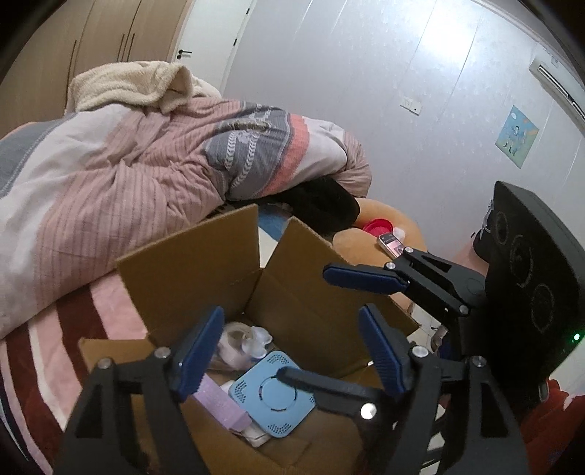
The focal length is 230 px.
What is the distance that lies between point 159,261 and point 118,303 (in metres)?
0.191

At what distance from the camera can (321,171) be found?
0.493 meters

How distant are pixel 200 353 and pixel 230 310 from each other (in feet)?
0.574

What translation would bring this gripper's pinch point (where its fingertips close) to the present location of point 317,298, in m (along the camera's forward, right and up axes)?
(0.077, 0.025, -0.013)

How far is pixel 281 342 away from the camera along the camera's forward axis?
271 millimetres

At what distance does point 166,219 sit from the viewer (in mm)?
313

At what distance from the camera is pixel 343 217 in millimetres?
478

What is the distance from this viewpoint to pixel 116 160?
1.067ft

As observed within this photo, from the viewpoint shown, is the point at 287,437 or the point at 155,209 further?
the point at 155,209

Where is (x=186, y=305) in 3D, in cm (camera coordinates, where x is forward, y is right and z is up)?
(17.1, -8.9, -4.9)

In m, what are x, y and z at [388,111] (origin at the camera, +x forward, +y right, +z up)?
(1.383, 0.741, 1.044)

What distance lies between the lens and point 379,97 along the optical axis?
1.364 meters

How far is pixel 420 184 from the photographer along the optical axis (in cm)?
147.3

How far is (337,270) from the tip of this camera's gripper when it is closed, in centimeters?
4.3

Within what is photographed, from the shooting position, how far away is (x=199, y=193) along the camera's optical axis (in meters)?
0.356

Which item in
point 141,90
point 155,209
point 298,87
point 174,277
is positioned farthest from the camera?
point 298,87

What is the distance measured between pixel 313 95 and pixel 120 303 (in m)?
2.073

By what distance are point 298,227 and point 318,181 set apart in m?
0.323

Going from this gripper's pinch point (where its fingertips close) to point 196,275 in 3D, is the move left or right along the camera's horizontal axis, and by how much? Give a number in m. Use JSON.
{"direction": "left", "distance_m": 0.077}

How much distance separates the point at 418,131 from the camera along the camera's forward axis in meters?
1.316

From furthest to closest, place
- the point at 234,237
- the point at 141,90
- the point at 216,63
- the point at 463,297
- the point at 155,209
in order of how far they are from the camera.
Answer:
the point at 216,63
the point at 141,90
the point at 155,209
the point at 234,237
the point at 463,297

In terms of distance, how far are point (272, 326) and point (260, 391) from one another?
0.089 metres

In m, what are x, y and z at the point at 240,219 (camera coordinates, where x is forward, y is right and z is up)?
(0.187, -0.044, 0.024)

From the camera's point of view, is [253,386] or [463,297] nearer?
[463,297]

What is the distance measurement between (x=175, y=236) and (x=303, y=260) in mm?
111

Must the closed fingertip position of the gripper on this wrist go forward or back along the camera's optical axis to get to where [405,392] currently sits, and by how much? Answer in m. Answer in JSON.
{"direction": "back", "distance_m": 0.072}

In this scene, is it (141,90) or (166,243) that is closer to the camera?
(166,243)
